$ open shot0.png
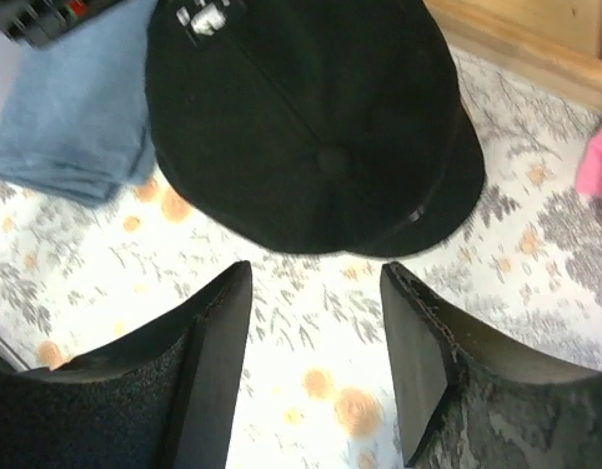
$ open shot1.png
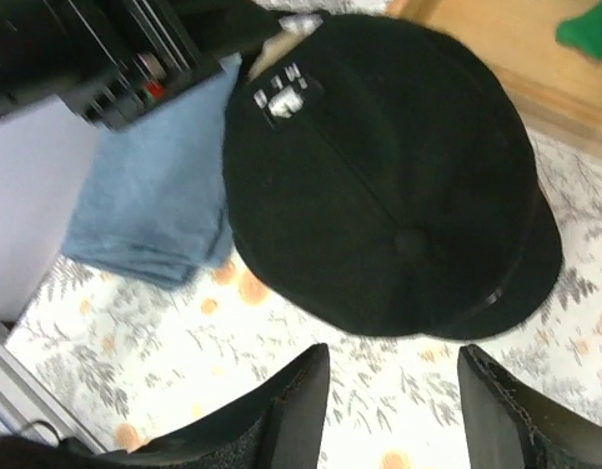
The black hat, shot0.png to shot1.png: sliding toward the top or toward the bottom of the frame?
toward the bottom

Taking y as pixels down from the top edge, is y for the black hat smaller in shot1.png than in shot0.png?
no

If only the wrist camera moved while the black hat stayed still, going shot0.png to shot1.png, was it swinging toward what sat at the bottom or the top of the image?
the top

